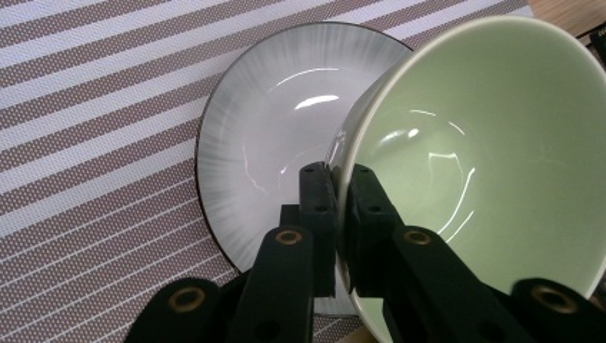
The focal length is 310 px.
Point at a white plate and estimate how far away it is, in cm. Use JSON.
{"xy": [265, 135], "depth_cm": 20.3}
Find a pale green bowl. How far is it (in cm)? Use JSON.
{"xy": [485, 143], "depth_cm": 17.2}
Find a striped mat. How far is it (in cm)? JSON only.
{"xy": [92, 129], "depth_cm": 18.8}
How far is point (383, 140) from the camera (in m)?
0.17
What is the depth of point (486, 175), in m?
0.18
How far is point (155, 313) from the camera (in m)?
0.06
